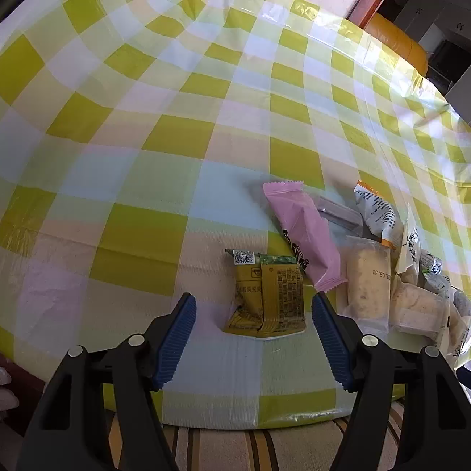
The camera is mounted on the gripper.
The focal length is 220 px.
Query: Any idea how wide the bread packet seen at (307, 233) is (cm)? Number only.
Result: 3.2
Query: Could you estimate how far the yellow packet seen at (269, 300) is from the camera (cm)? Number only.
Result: 11.9
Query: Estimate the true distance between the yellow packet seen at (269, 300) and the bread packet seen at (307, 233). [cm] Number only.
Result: 5.4
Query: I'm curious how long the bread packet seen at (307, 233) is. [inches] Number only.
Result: 3.3
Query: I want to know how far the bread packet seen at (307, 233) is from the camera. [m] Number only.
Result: 0.147
